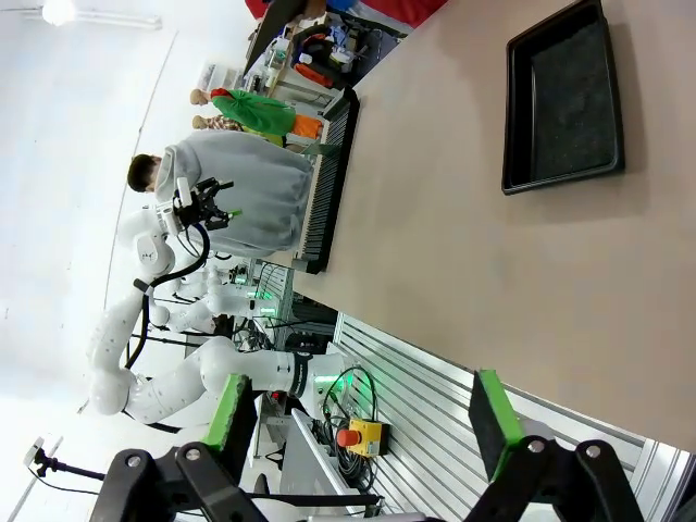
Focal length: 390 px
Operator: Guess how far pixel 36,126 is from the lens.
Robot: 3918mm
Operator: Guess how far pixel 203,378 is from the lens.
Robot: 943mm
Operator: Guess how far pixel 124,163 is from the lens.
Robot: 4572mm
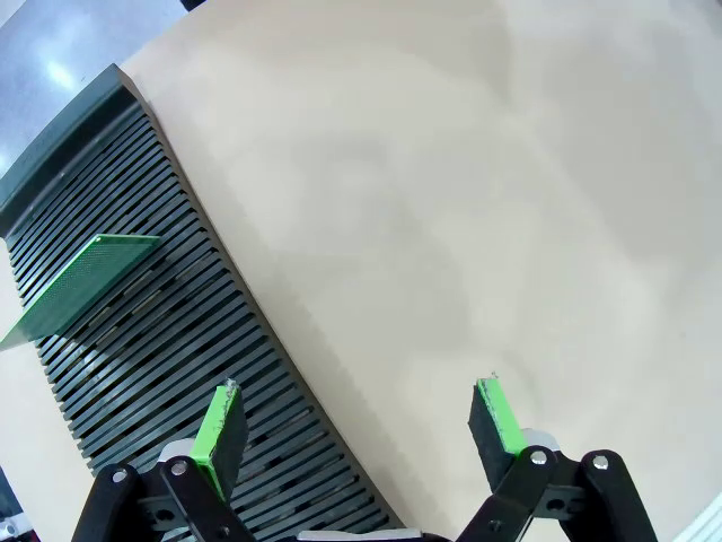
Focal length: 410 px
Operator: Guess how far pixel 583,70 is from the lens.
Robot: 251mm
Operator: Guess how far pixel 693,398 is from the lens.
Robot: 213mm
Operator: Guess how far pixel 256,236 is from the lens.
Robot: 255mm
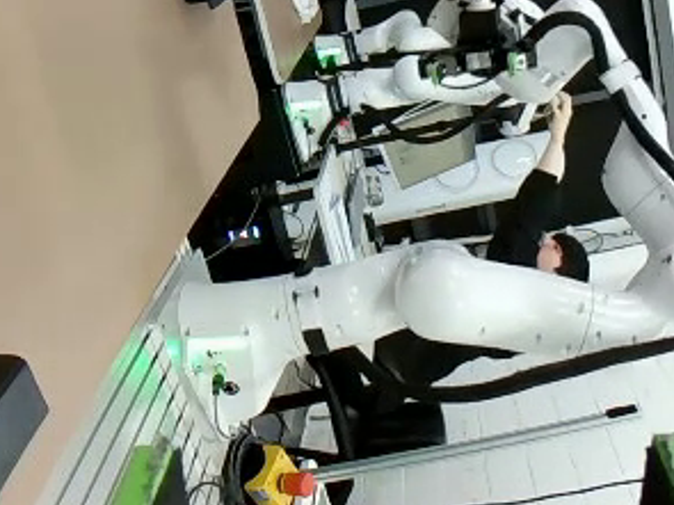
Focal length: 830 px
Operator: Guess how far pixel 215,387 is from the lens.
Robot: 1053mm
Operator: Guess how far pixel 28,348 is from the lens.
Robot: 431mm
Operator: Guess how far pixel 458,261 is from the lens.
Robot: 995mm
